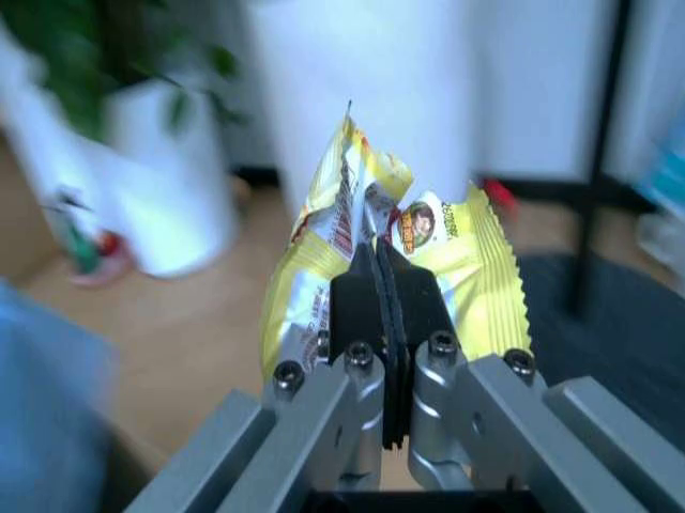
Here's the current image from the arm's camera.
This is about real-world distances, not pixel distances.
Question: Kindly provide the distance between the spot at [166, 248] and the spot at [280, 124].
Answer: 24.9 inches.

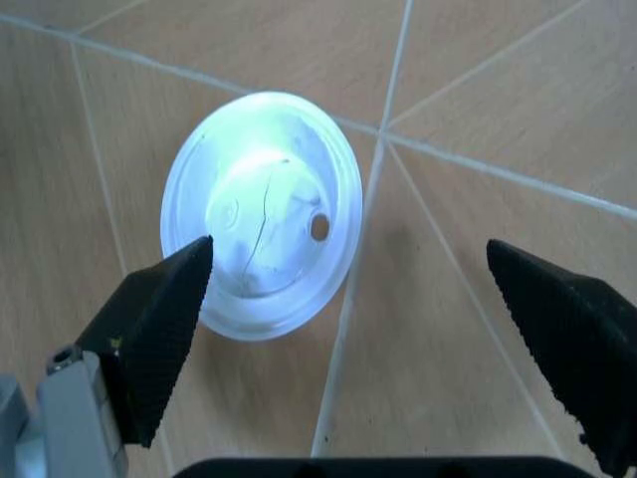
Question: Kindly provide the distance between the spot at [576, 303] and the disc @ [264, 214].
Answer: 5.1 inches.

